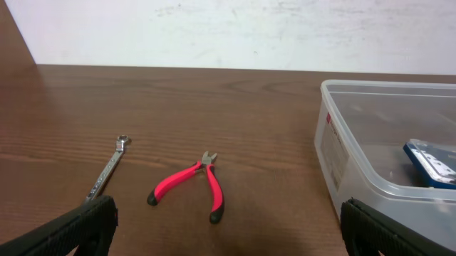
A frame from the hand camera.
Starting from the centre of the picture, which direction leads away from the container @ (379, 114), right or left?
Answer: Left.
The container @ (379, 114) sits toward which compass direction, east or west, if this photo was taken with the camera level and looking south?
Answer: West.
